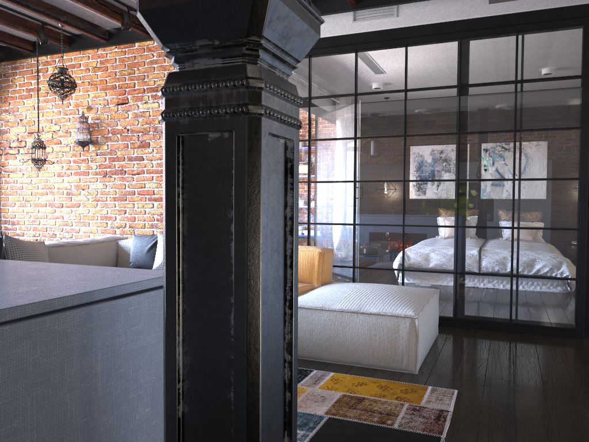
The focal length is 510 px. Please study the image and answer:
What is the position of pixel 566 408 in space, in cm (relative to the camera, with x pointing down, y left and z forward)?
(90, -133, 249)

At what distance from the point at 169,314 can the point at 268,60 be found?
364mm

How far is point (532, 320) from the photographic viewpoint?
12.9ft

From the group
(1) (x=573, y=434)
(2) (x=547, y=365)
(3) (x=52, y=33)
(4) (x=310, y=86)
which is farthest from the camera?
(3) (x=52, y=33)

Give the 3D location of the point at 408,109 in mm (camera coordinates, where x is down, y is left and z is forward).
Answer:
(-957, -949, 4240)

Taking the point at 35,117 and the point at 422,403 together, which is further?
the point at 35,117

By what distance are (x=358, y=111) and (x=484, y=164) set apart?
114 centimetres

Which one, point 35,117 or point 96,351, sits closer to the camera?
point 96,351

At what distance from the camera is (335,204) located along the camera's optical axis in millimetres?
4513

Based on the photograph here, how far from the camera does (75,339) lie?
79 cm

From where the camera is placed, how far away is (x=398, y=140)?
169 inches

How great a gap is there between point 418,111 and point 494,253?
130 centimetres

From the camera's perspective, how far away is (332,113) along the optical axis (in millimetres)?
4492

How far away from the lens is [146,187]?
5.06 meters

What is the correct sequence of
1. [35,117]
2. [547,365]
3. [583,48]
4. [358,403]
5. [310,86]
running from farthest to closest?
[35,117] → [310,86] → [583,48] → [547,365] → [358,403]

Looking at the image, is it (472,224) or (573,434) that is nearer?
(573,434)

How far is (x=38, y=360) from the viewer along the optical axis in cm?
73

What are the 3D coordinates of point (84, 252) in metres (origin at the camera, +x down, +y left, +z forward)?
(0.24, 1.81, 4.40)

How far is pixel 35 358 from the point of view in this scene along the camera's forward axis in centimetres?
73

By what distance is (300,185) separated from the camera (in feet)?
15.2

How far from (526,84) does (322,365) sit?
2.61m

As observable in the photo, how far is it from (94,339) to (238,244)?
0.35 m

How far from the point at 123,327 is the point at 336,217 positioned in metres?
3.69
